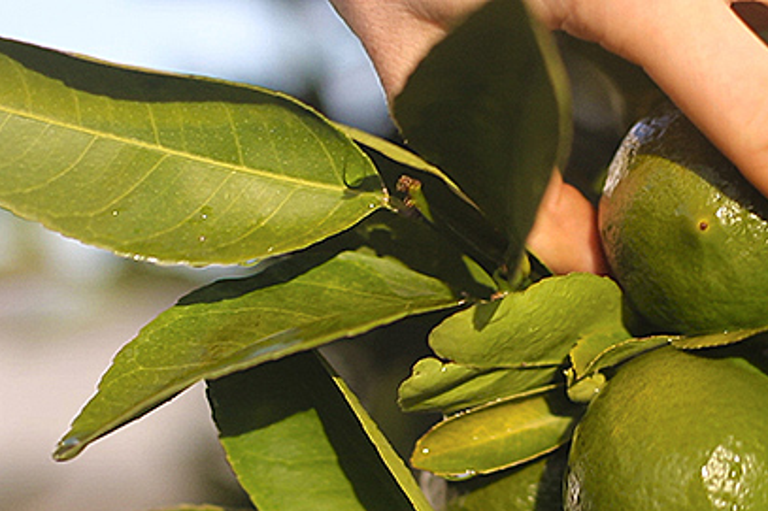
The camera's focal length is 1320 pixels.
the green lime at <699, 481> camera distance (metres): 0.261
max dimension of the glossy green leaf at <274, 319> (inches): 3.8
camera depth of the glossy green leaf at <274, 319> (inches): 11.1
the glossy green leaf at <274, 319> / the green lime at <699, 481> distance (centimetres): 9.6
